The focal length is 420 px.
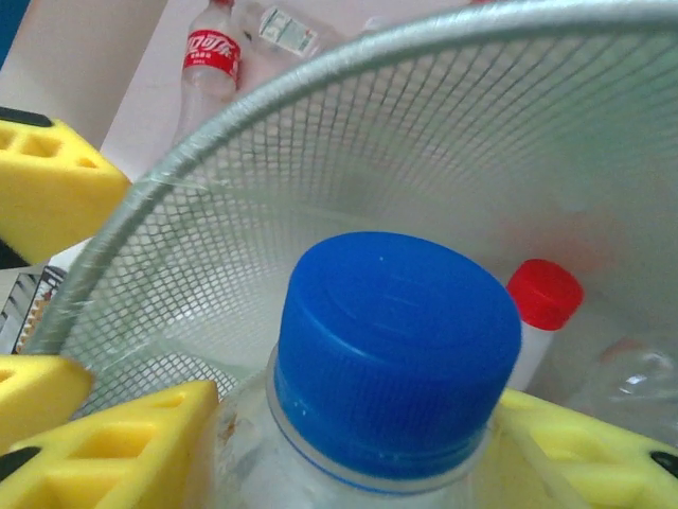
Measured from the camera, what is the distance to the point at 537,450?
0.063m

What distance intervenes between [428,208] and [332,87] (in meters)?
0.065

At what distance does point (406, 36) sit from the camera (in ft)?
0.274

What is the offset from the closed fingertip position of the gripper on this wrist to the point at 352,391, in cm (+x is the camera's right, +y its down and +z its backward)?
(0.1, -1.5, 3.7)

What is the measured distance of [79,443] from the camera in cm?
6.8

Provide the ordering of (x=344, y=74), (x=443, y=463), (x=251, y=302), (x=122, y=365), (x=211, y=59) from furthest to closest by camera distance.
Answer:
(x=211, y=59), (x=251, y=302), (x=122, y=365), (x=344, y=74), (x=443, y=463)

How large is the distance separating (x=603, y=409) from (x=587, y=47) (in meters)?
0.125

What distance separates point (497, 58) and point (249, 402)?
0.266 ft

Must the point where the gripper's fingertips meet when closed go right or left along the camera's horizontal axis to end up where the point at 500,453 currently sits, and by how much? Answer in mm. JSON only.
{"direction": "right", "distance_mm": 28}

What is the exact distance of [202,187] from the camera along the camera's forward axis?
0.385ft

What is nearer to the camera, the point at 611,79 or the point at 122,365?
the point at 611,79

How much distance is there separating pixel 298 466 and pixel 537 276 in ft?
0.505

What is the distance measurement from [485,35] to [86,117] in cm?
73.8

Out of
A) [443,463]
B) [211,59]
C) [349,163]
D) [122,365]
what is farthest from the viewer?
[211,59]

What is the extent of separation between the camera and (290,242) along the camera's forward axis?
5.93 inches

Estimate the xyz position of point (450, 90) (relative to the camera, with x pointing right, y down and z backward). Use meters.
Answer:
(0.025, -0.037, -0.092)

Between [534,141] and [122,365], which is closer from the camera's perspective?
[534,141]

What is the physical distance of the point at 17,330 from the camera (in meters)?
0.653

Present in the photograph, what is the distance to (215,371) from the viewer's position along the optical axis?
17.4 centimetres

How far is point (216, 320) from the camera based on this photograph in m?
0.163

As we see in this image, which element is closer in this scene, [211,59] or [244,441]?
[244,441]

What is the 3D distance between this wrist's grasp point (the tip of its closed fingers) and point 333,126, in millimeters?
68

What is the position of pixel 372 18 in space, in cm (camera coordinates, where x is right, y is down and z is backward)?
(3.7, -24.6, -43.1)

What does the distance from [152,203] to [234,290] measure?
0.052m

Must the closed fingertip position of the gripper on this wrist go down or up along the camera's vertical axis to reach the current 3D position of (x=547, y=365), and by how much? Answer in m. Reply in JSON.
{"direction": "down", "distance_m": 0.020}

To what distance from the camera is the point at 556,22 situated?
7.1cm

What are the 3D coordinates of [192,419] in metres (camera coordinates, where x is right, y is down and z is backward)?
(-0.027, 0.031, -0.077)
